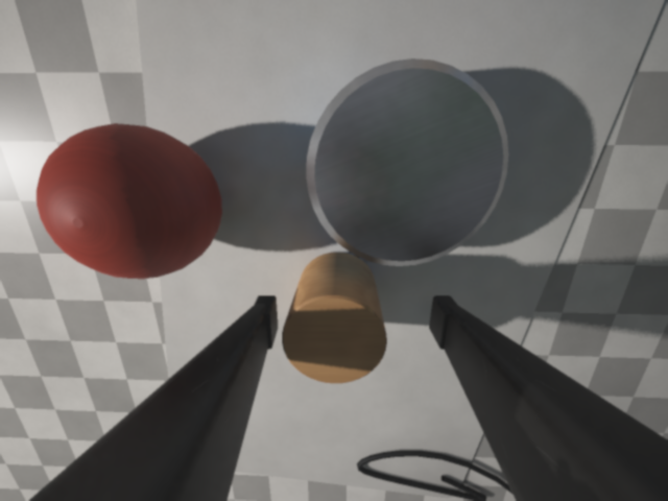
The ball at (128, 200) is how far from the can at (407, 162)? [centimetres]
about 10.4 cm
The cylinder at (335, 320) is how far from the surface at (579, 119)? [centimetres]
about 15.3 cm
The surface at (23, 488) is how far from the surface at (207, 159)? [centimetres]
about 35.1 cm
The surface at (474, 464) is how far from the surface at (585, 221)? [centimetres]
about 19.4 cm
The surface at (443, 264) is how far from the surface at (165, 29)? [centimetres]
about 18.5 cm
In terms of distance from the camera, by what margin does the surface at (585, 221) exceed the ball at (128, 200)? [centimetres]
about 6.0 cm
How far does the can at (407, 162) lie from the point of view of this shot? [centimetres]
about 11.8 cm
